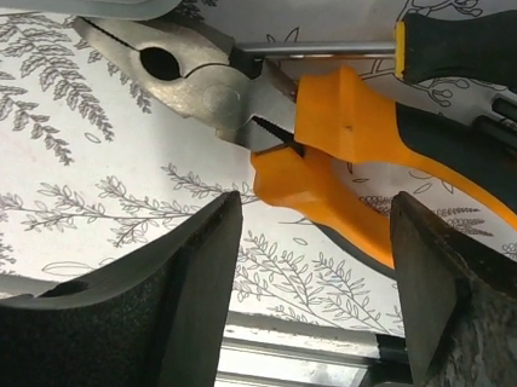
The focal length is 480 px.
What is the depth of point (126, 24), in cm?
11.0
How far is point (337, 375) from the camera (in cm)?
22.9
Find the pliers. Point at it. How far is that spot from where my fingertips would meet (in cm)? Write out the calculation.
Where the fingertips would meet: at (314, 202), depth ≈ 14.9 cm
Pliers: at (294, 126), depth ≈ 12.6 cm
Ahead = object depth - fingertip depth = 12.6 - 14.9 = -2.3 cm
Right of the fingertips ≈ -0.5 cm
Down from the fingertips ≈ -2.3 cm
Straight-line distance = √(ahead² + right² + down²) = √((-2.3)² + (-0.5)² + (-2.3)²) = 3.3 cm
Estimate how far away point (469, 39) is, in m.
0.114
